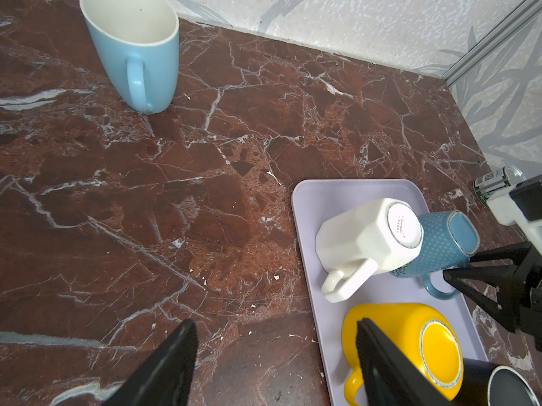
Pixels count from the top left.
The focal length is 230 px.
The distance between the camera and the point at (153, 331) comes out to 23 centimeters.
The direct distance between the point at (67, 200) and the point at (153, 331) works out to 16 centimeters.
Depth comparison of the point at (371, 121) and the point at (416, 345): the farther is the point at (371, 121).
The segment joining the point at (420, 193) and the point at (305, 34) has a length of 40 centimeters.
The actual distance between the point at (371, 121) and the point at (179, 99) is close to 36 centimeters.
From the lens, the point at (420, 193) is about 41 centimeters away.
The point at (305, 34) appears at a camera distance of 50 centimeters.
The nearer to the camera, of the point at (179, 99) and the point at (67, 200), is the point at (67, 200).
